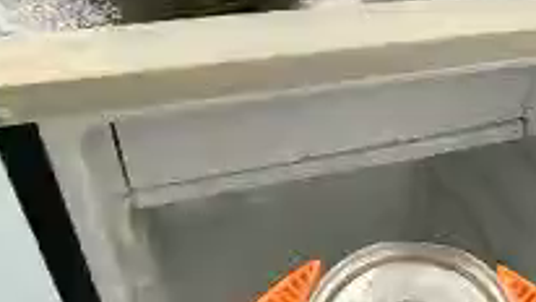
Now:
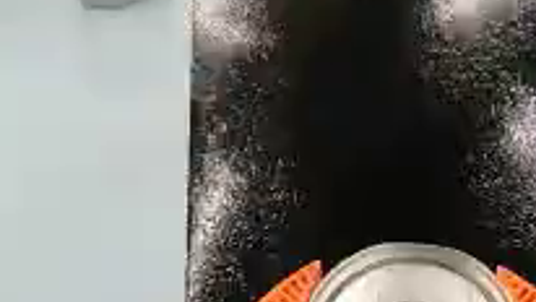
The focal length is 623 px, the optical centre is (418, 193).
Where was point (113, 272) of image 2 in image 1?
out of view
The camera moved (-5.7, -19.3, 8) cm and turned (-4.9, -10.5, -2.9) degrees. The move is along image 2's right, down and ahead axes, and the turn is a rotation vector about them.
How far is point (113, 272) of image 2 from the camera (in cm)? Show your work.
Match in image 1: out of view, so can't triangulate
Depth by eye ≈ 127.9 cm
